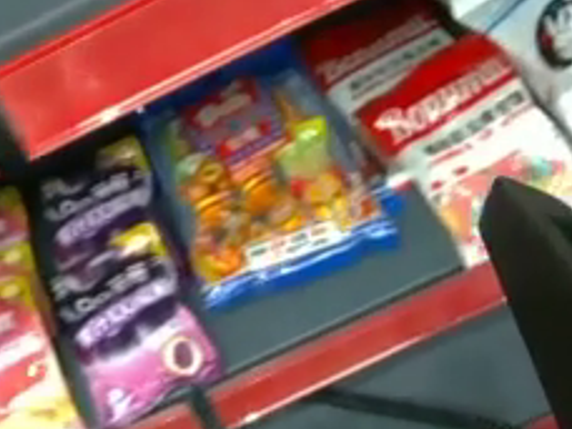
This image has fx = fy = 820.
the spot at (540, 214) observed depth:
12 centimeters
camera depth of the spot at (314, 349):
68 centimeters
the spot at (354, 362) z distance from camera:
70 centimeters
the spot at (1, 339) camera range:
67 centimeters
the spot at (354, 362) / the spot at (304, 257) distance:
10 centimeters
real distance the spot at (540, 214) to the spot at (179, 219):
60 centimeters
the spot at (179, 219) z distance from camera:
71 centimeters
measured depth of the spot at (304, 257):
68 centimeters
